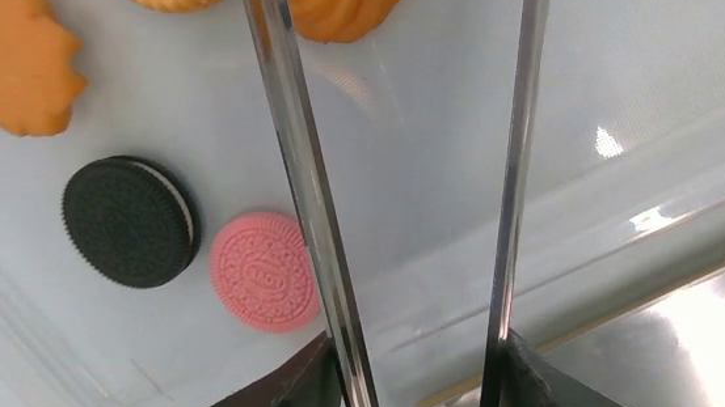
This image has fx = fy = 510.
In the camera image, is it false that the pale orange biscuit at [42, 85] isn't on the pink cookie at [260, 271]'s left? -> yes
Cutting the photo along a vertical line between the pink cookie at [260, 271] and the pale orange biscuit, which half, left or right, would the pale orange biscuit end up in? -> left
